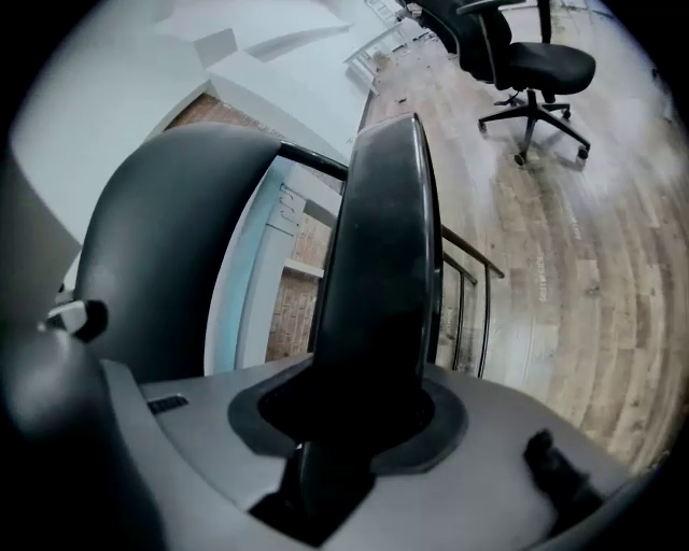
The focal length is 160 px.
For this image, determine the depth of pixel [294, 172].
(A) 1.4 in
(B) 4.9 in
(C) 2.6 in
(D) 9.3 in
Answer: (D)
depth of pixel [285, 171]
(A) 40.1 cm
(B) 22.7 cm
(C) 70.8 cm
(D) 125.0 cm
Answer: (B)
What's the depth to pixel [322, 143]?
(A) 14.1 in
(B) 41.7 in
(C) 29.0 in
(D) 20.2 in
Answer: (B)
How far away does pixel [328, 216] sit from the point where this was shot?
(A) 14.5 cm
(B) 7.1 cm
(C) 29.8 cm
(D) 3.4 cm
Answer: (C)
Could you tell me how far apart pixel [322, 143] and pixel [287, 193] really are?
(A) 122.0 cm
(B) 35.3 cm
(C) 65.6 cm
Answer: (A)
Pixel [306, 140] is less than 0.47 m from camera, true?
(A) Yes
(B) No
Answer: (B)
